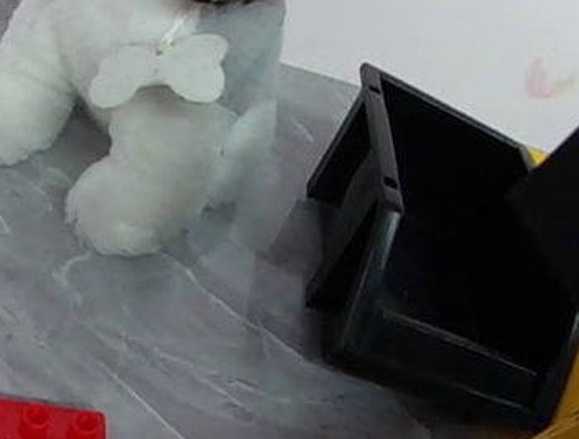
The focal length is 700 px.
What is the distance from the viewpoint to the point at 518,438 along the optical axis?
1.086ft

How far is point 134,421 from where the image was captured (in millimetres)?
240

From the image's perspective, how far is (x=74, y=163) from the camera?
333 millimetres

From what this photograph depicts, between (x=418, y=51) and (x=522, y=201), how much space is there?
0.427 m

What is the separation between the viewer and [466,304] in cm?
39.2

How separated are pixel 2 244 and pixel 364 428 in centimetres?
17.4

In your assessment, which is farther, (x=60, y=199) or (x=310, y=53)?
(x=310, y=53)

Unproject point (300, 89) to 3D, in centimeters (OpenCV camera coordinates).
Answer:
(0.9, -9.7, 51.4)

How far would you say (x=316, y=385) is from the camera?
29.5 centimetres

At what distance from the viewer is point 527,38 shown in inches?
23.08

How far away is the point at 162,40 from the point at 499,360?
0.196 m

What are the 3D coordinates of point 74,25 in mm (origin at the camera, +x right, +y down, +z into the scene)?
(-88, -83, 273)

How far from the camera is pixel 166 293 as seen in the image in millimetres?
296

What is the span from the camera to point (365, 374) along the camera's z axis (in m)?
0.279

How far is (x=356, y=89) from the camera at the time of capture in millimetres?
564

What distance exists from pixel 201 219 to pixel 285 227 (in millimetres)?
50

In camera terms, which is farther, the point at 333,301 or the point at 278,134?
the point at 278,134

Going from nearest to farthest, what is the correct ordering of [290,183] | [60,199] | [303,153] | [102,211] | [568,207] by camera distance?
[568,207], [102,211], [60,199], [290,183], [303,153]

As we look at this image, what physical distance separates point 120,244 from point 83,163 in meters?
0.070

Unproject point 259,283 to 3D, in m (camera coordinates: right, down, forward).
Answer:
(-0.014, 0.030, 0.329)

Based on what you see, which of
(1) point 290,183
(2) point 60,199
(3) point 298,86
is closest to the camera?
(2) point 60,199

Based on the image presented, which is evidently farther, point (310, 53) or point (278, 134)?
point (310, 53)

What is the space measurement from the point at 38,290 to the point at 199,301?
0.072 meters
